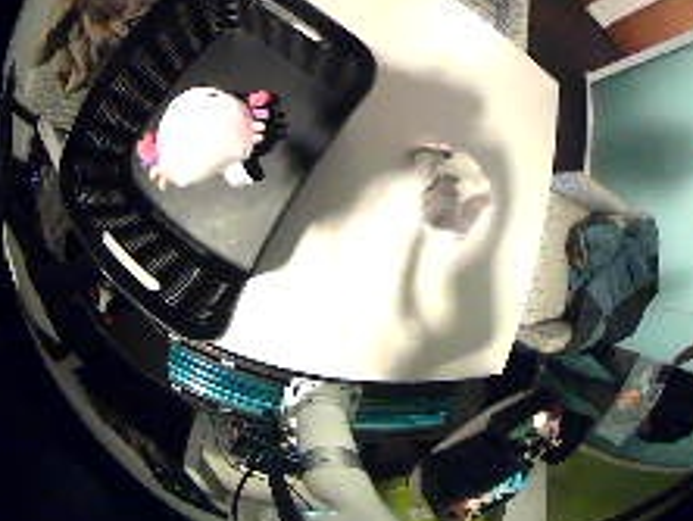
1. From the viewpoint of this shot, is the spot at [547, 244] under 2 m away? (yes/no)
Yes
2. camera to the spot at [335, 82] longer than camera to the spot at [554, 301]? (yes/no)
No
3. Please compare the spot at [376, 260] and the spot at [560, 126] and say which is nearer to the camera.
The spot at [376, 260]
